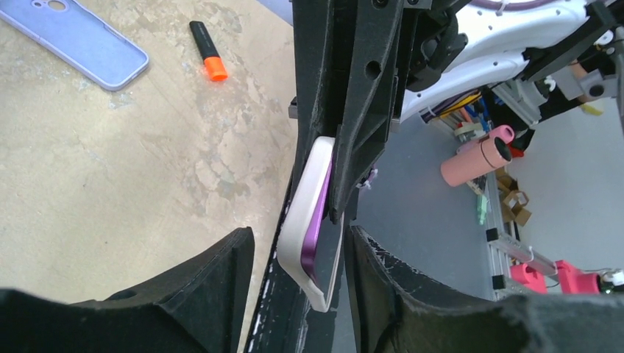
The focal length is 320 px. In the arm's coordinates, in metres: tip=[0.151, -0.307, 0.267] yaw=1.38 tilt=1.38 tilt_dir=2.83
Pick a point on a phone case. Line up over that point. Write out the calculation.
Phone case: pixel (63, 26)
Going straight down, the gripper lands at: (300, 232)
Offset right in the image: about -0.201 m
Offset up in the image: about 0.297 m
Image right, in the arm's axes = (cos(yaw), sin(yaw)) = (cos(1.38), sin(1.38)) = (0.190, 0.982)
Image up, in the arm's axes = (-sin(yaw), cos(yaw)) = (-0.982, 0.190)
Move = offset right * image right + offset up * image up = -0.201 * (0.190, 0.982) + 0.297 * (-0.982, 0.190) = (-0.330, -0.141) m
Goal = tip + move = (0.151, -0.307) + (-0.330, -0.141) = (-0.179, -0.448) m
Length of the move = sqrt((-0.330)^2 + (-0.141)^2) = 0.359 m
Lined up to begin with (within 0.02 m)? 0.359 >= 0.02, so no
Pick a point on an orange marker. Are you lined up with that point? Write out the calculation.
Orange marker: pixel (213, 62)
Going straight down, the gripper lands at: (300, 232)
Offset right in the image: about -0.025 m
Offset up in the image: about 0.335 m
Image right, in the arm's axes = (cos(yaw), sin(yaw)) = (cos(1.38), sin(1.38)) = (0.190, 0.982)
Image up, in the arm's axes = (-sin(yaw), cos(yaw)) = (-0.982, 0.190)
Move = offset right * image right + offset up * image up = -0.025 * (0.190, 0.982) + 0.335 * (-0.982, 0.190) = (-0.334, 0.039) m
Goal = tip + move = (0.151, -0.307) + (-0.334, 0.039) = (-0.183, -0.268) m
Length of the move = sqrt((-0.334)^2 + 0.039^2) = 0.336 m
Lined up (within 0.02 m)? 0.336 >= 0.02, so no
